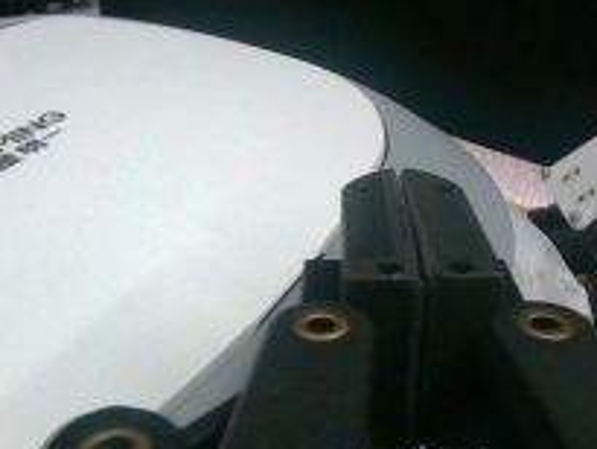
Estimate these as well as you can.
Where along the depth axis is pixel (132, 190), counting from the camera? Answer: It's roughly 14.7 cm from the lens.
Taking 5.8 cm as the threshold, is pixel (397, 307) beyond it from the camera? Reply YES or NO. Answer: YES.
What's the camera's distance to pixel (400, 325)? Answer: 8.1 cm or so.
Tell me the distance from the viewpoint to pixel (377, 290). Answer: About 8.1 cm from the camera.
